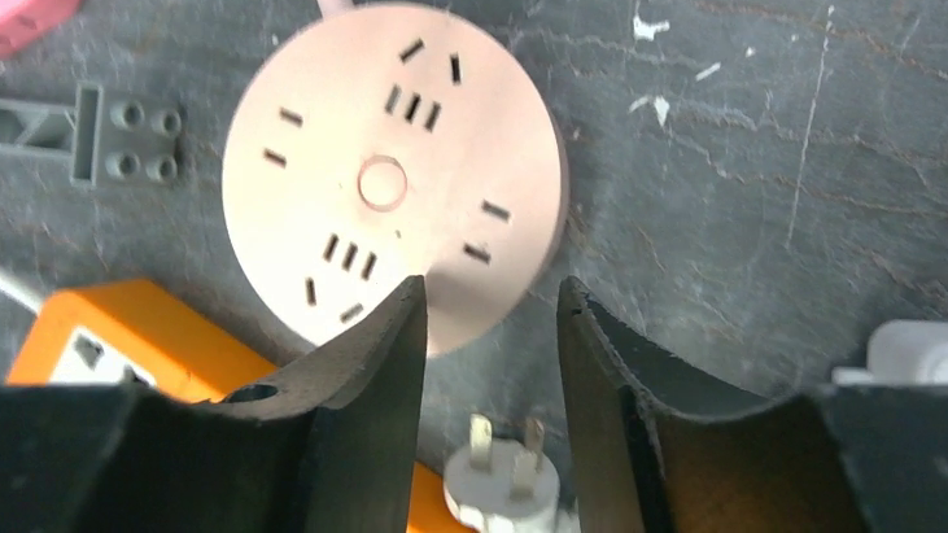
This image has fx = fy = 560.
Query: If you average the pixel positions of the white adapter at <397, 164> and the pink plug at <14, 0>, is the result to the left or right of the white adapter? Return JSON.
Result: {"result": "left"}
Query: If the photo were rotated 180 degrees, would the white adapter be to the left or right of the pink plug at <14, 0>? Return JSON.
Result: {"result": "left"}
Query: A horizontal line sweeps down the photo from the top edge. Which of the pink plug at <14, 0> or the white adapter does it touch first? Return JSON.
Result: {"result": "the pink plug"}
